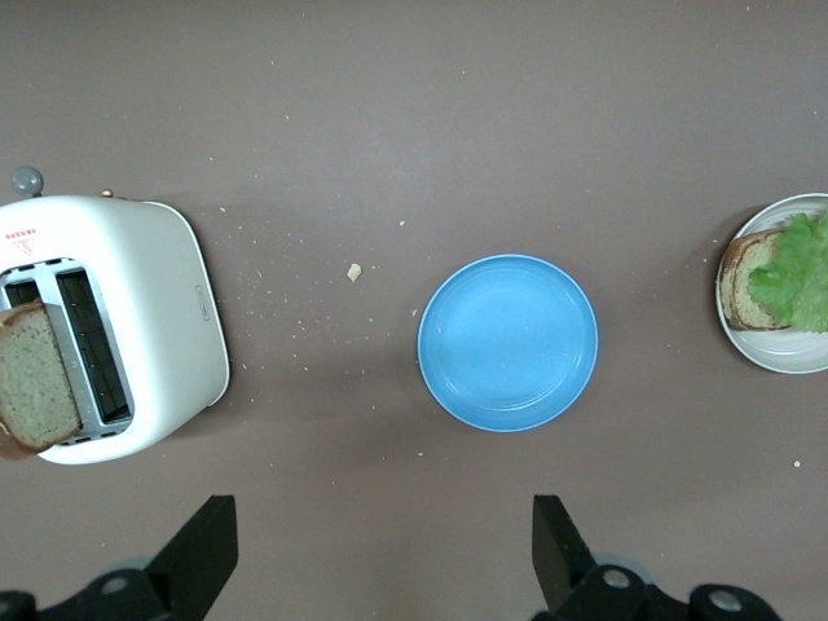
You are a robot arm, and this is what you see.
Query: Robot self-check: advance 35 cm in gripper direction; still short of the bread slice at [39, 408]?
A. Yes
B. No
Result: B
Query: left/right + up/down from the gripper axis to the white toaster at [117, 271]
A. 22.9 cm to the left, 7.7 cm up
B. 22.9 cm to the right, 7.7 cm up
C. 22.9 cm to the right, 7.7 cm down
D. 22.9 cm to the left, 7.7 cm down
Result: A
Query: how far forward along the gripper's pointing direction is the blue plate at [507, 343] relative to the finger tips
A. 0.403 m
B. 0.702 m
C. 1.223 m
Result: A
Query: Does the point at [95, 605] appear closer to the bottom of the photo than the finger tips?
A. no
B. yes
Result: B
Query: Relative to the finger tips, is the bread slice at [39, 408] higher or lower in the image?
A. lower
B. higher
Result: B
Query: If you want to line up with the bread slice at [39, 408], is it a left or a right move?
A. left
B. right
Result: A
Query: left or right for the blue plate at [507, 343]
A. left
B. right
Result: B
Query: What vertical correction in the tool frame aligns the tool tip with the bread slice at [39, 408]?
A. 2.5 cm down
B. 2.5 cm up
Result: A
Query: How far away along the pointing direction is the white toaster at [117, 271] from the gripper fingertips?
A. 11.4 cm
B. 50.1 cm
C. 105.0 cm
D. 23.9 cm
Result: D
